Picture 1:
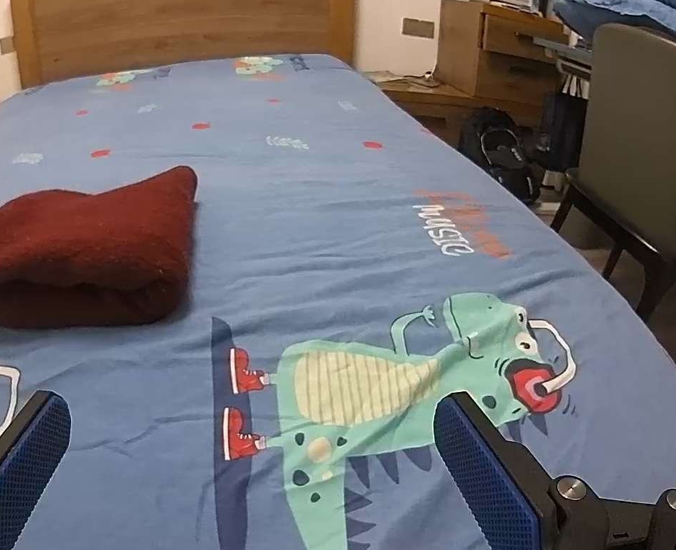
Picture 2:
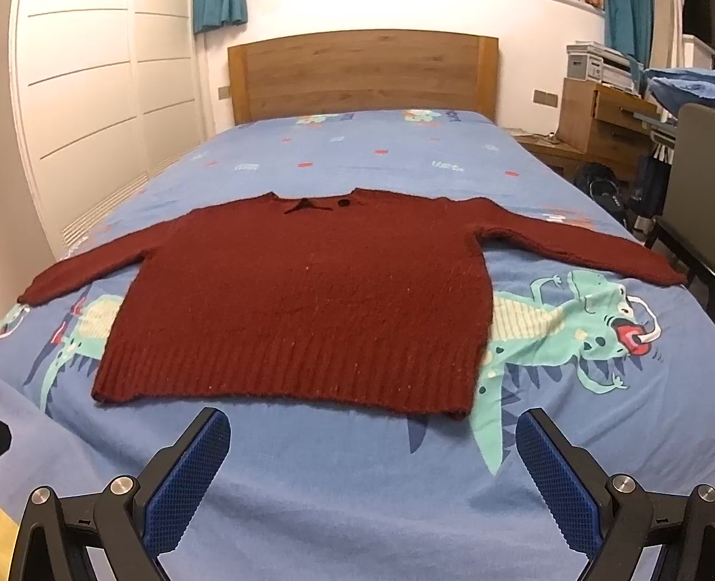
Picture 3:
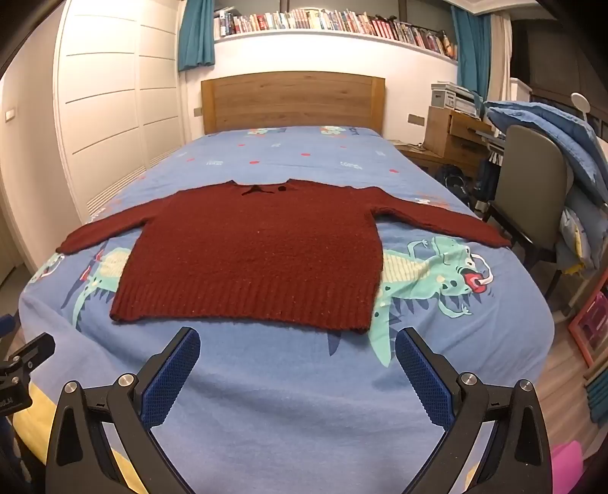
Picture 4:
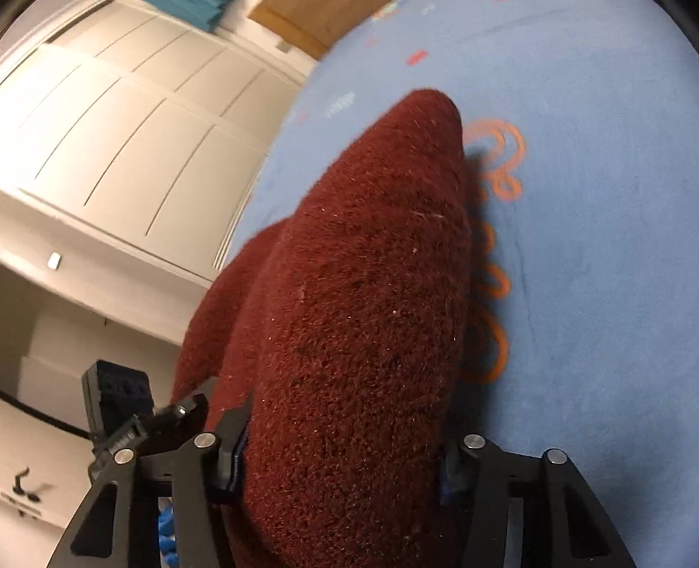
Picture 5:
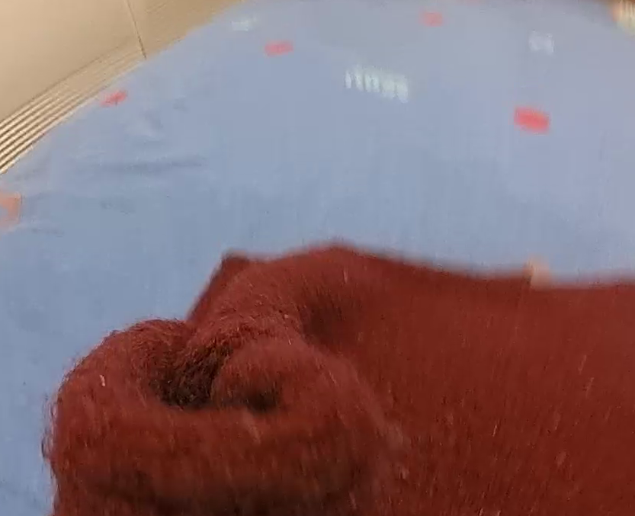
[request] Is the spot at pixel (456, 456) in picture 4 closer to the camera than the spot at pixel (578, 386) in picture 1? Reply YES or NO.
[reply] YES
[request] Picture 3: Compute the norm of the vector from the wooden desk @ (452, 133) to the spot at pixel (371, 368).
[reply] 6.3 feet
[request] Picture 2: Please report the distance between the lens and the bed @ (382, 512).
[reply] 0.7 feet
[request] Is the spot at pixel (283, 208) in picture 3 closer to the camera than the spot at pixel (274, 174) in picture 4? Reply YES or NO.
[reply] YES
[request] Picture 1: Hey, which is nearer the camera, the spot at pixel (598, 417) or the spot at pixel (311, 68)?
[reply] The spot at pixel (598, 417)
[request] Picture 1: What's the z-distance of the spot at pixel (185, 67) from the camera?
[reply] 5.2 feet
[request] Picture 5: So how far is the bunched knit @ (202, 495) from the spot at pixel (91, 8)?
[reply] 4.3 feet
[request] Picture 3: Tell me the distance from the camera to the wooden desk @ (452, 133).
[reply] 4.4 feet
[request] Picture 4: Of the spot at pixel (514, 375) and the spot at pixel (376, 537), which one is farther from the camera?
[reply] The spot at pixel (514, 375)
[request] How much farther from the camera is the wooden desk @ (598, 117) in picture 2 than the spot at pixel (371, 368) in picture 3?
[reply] 3.5 feet
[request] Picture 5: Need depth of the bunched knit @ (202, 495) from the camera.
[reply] 0.2 feet
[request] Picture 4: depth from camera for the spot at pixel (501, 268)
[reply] 0.5 feet
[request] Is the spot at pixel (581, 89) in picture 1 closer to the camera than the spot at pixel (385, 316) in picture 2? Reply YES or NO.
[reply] NO
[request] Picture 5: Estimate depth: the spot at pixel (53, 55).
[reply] 3.1 feet
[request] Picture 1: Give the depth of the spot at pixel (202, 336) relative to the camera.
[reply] 1.3 feet
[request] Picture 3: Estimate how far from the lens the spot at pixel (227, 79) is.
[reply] 5.0 feet
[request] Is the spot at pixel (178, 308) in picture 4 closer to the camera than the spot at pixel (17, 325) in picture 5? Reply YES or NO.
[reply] NO
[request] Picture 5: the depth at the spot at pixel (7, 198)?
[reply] 1.5 feet
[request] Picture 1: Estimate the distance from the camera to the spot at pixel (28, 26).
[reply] 4.6 feet
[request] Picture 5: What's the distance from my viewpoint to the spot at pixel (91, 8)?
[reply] 3.3 feet
